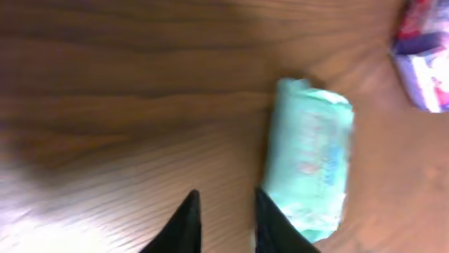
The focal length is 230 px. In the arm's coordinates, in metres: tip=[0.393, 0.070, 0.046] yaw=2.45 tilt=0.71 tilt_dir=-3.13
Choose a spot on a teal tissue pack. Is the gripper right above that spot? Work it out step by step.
Teal tissue pack: pixel (309, 154)
Going straight down, the gripper lands at: (175, 183)
Gap right in the picture: about 0.099 m
Gap up in the picture: about 0.014 m
Picture right, in the arm's axes = (cos(yaw), sin(yaw)) = (cos(2.45), sin(2.45)) = (-0.770, 0.638)
Picture up, in the arm's axes = (-sin(yaw), cos(yaw)) = (-0.638, -0.770)
Move = gap right * picture right + gap up * picture up = 0.099 * (-0.770, 0.638) + 0.014 * (-0.638, -0.770) = (-0.085, 0.052) m
Target = tip + move = (0.393, 0.070) + (-0.085, 0.052) = (0.308, 0.122) m
Distance to move = sqrt((-0.085)^2 + 0.052^2) = 0.100 m
Lined up (within 0.02 m)? 0.100 >= 0.02, so no
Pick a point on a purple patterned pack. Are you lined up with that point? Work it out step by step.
Purple patterned pack: pixel (425, 56)
Going straight down, the gripper lands at: (175, 183)
Gap right in the picture: about 0.307 m
Gap up in the picture: about 0.125 m
Picture right, in the arm's axes = (cos(yaw), sin(yaw)) = (cos(2.45), sin(2.45)) = (-0.770, 0.638)
Picture up, in the arm's axes = (-sin(yaw), cos(yaw)) = (-0.638, -0.770)
Move = gap right * picture right + gap up * picture up = 0.307 * (-0.770, 0.638) + 0.125 * (-0.638, -0.770) = (-0.316, 0.100) m
Target = tip + move = (0.393, 0.070) + (-0.316, 0.100) = (0.077, 0.170) m
Distance to move = sqrt((-0.316)^2 + 0.100^2) = 0.331 m
Lined up (within 0.02 m)? 0.331 >= 0.02, so no
